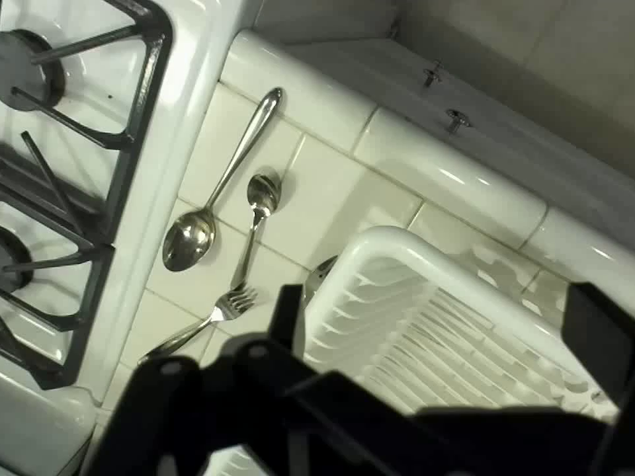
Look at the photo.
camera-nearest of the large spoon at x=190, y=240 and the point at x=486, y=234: the point at x=486, y=234
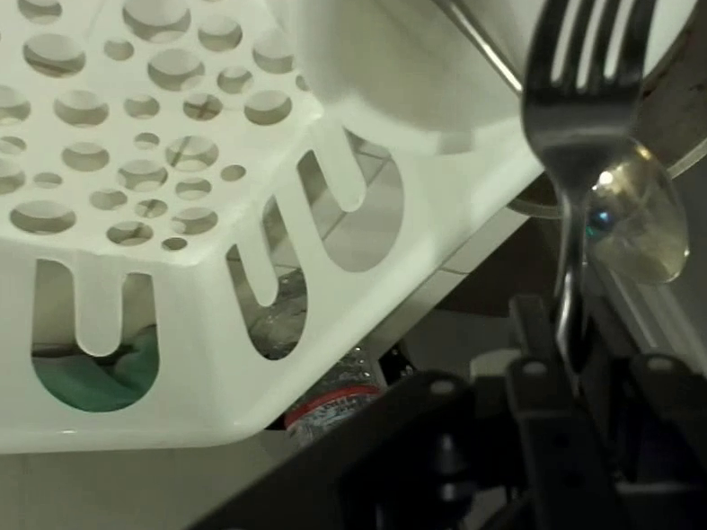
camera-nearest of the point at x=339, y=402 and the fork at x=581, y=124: the fork at x=581, y=124
